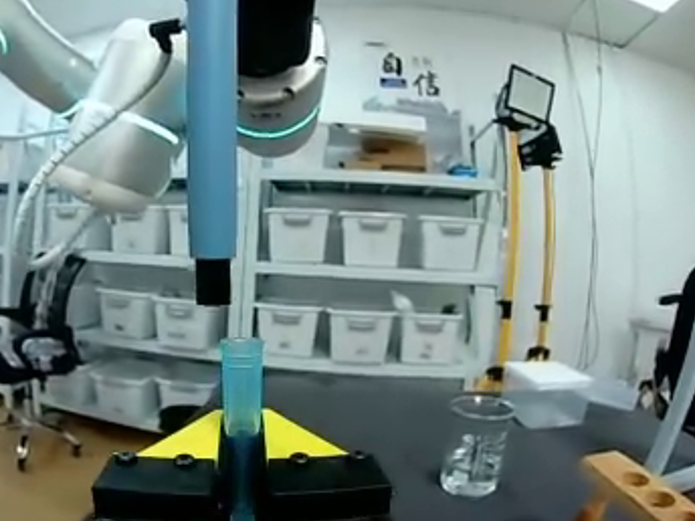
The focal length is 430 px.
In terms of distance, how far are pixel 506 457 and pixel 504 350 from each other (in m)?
1.431

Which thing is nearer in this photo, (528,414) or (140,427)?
(528,414)

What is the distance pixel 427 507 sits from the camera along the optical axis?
0.323m

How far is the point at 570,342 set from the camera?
2333mm

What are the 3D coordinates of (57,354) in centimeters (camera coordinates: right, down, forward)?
(-121.4, 41.5, 148.0)

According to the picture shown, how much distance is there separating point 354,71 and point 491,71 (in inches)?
34.77

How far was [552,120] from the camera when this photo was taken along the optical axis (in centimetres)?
239.6

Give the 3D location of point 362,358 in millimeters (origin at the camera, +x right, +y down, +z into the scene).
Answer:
(75, 420, 1820)

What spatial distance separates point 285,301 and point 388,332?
1.886 feet

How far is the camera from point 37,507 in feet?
3.366

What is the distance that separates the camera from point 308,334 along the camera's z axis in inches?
72.27

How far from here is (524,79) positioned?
5.303 feet

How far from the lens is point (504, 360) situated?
1.769 meters

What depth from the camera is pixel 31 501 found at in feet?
3.437

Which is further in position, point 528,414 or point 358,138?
point 358,138

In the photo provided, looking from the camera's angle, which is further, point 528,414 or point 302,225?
point 302,225

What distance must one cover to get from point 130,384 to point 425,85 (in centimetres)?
230.9

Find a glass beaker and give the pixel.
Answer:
(475, 447)
